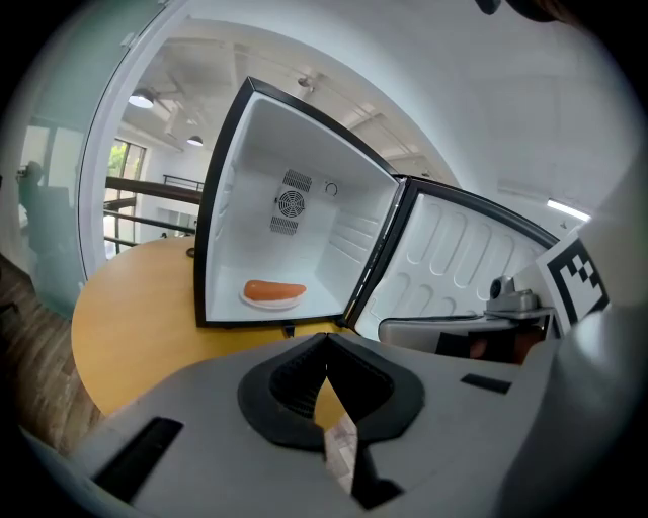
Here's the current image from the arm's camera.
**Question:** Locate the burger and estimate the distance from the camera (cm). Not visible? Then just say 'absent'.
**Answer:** absent

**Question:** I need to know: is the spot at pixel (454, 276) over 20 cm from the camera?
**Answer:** Yes

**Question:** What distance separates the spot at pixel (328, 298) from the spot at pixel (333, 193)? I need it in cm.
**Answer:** Approx. 36.4 cm

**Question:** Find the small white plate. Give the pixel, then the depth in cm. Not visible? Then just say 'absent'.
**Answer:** (270, 304), 37.0 cm

